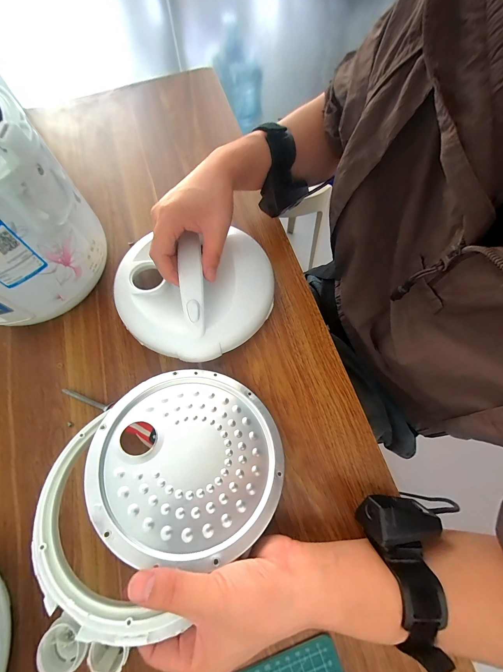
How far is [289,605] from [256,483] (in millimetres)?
89

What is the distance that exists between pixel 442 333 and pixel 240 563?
26.4 centimetres

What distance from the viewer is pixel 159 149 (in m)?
0.487

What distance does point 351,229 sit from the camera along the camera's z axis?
30.3 cm

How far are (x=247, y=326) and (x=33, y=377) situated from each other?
28.9cm

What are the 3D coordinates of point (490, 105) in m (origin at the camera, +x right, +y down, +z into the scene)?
(0.129, -0.123, 0.154)

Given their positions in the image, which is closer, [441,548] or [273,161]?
[441,548]

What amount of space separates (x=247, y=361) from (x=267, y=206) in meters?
0.211

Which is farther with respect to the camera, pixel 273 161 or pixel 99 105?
pixel 99 105

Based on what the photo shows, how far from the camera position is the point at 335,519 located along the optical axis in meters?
0.275

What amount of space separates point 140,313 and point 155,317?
20 mm

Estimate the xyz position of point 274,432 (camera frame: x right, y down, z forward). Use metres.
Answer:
(0.024, 0.106, 0.280)

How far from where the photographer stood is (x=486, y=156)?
6.32 inches

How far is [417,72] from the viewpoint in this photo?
20.2cm

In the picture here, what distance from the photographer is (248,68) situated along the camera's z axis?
118.4cm

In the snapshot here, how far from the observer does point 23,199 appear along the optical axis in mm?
231

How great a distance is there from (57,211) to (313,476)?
1.284 ft

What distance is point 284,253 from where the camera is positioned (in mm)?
402

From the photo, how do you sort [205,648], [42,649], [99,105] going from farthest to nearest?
[99,105] → [42,649] → [205,648]

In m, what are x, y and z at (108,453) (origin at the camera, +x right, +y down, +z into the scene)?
(-0.134, 0.111, 0.235)

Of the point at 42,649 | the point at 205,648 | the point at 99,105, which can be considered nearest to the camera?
the point at 205,648

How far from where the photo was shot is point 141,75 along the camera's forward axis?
4.577 feet

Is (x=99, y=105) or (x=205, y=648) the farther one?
(x=99, y=105)
